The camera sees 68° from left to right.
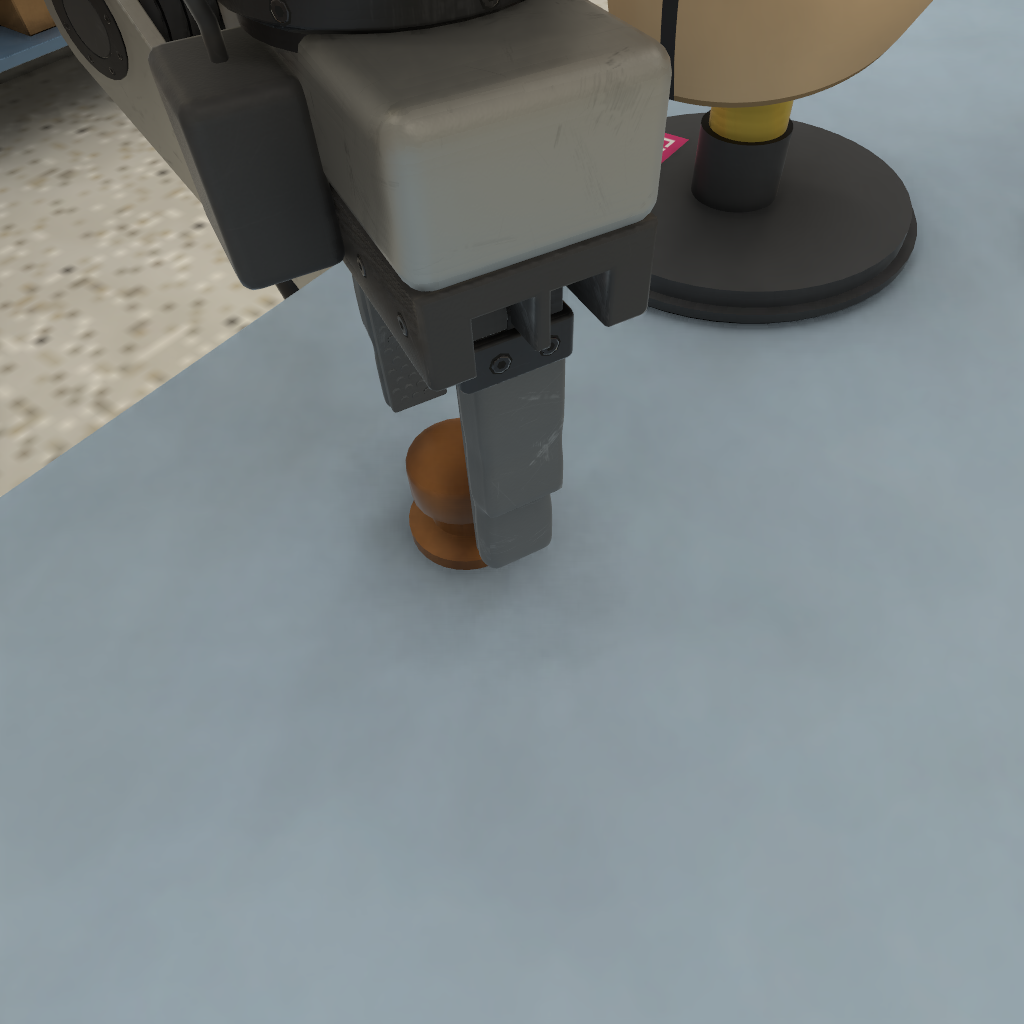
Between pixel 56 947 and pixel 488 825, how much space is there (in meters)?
0.109

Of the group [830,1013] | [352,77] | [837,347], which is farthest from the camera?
[837,347]

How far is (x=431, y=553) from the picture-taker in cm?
24.8

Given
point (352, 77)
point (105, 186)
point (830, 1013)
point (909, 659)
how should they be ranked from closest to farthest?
point (352, 77), point (830, 1013), point (909, 659), point (105, 186)

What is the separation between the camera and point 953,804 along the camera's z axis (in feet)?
0.647

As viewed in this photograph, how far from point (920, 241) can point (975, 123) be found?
130 mm

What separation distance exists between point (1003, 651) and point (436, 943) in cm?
18.0

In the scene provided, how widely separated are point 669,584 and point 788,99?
6.81 inches

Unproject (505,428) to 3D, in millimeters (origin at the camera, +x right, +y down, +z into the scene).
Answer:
(-1, -18, 165)

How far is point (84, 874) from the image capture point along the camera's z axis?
0.196m

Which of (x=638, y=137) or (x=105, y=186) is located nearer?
(x=638, y=137)

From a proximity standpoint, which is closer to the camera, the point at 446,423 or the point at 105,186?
the point at 446,423

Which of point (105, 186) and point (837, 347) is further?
point (105, 186)

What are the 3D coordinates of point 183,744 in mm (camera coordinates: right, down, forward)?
(-94, 67, 216)

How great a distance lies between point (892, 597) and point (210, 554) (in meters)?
0.223

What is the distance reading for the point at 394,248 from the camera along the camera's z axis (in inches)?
4.53

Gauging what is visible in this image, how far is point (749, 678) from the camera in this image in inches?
8.71

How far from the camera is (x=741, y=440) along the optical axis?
27.9cm

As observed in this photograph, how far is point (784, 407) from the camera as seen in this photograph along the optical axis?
0.948ft

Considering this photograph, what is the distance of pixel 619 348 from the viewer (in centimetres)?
31.4

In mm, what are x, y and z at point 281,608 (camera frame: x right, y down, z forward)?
(-74, 31, 243)

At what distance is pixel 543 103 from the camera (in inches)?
4.16

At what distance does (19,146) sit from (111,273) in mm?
746
